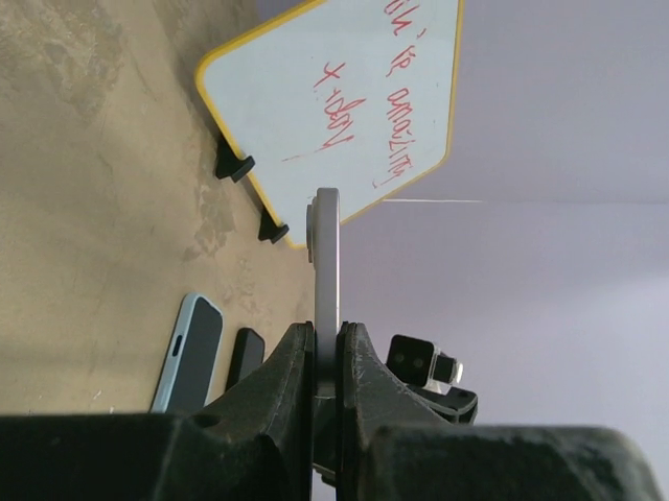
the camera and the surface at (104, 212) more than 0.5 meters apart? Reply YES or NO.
NO
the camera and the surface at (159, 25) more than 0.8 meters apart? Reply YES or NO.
NO
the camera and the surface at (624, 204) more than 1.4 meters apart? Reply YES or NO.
NO
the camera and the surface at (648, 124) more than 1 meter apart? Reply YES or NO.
NO
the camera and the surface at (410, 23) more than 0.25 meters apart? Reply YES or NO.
YES
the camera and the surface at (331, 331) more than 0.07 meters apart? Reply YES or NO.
YES
